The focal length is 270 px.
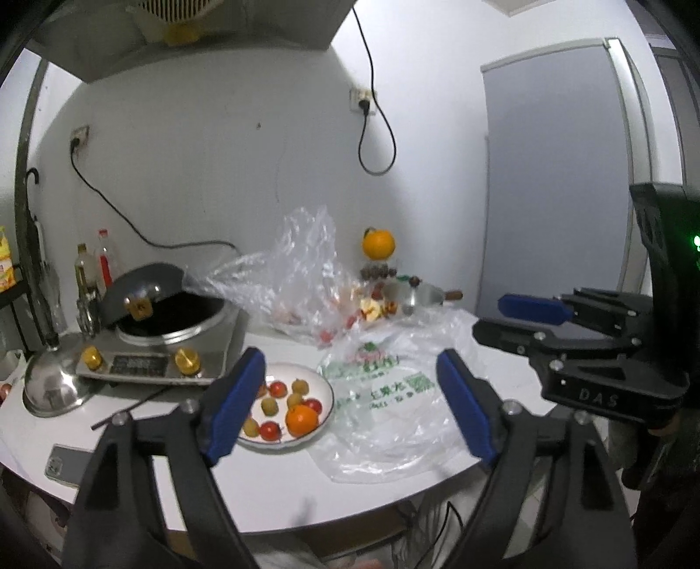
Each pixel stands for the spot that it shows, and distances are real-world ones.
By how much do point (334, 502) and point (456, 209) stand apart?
1.012 metres

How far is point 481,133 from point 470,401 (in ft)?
3.883

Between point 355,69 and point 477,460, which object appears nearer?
point 477,460

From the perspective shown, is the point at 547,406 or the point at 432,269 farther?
the point at 432,269

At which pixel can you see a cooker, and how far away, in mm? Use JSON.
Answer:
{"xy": [166, 346], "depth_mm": 378}

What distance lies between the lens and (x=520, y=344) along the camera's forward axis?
126 mm

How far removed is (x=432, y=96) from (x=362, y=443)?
3.532 ft

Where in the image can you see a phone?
(66, 464)

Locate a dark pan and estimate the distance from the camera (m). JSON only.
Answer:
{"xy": [145, 280], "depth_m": 0.466}

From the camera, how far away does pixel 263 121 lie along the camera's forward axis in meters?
0.670

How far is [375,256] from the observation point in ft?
2.539

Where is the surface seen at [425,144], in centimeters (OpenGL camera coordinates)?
(28.0, 50.0, -84.8)

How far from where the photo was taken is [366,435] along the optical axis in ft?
1.069

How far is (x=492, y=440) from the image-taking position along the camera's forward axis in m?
0.062

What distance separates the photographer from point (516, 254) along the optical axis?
2.230 feet

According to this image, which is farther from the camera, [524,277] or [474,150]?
[474,150]

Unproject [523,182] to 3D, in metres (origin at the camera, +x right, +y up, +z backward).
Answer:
(0.500, 0.285, -0.606)

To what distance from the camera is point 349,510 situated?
0.215 meters

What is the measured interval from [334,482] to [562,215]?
73.8cm

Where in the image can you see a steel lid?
[53,381]

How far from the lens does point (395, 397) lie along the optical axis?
0.405m
